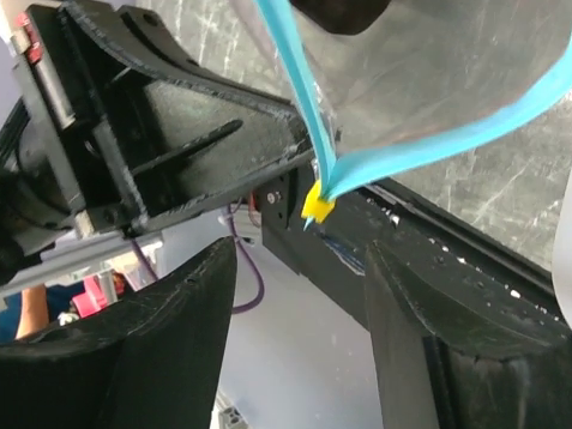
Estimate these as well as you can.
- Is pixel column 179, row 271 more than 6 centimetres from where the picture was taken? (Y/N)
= Y
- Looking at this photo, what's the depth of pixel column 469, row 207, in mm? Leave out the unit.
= 283
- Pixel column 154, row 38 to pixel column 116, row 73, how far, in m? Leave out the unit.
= 0.025
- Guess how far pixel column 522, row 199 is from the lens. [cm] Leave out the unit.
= 25.2
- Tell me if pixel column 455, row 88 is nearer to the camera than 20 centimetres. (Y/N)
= N
